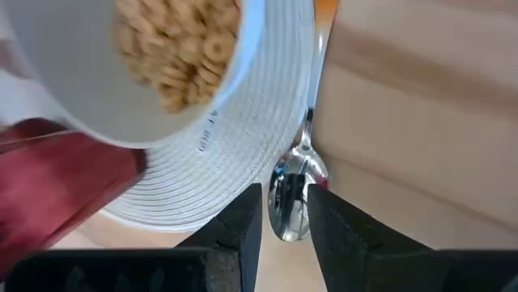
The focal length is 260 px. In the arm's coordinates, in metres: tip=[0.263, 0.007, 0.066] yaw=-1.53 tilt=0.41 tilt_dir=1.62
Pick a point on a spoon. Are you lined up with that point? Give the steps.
Spoon: pixel (293, 195)
Going straight down, the gripper lands at: (322, 140)
Error right in the picture ≈ -0.011 m
Error up in the picture ≈ -0.032 m
Picture right, in the arm's axes = (cos(yaw), sin(yaw)) = (cos(-1.53), sin(-1.53)) = (0.041, -0.999)
Picture up, in the arm's axes = (-sin(yaw), cos(yaw)) = (0.999, 0.041)
Move = error right × picture right + error up × picture up = -0.011 × (0.041, -0.999) + (-0.032) × (0.999, 0.041) = (-0.032, 0.010) m
Target = tip + move = (0.263, 0.007) + (-0.032, 0.010) = (0.231, 0.017) m
Distance to move = √((-0.032)² + 0.010²) = 0.034 m
Lined up (within 0.02 m)? 0.034 ≥ 0.02, so no
